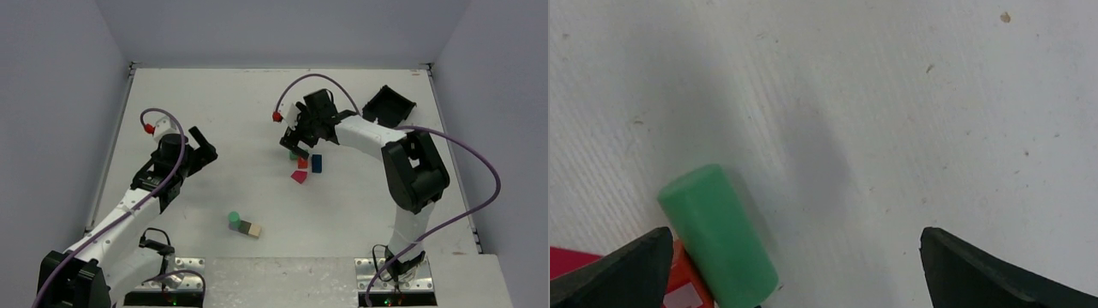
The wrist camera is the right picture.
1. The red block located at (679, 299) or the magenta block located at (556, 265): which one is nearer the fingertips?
The red block.
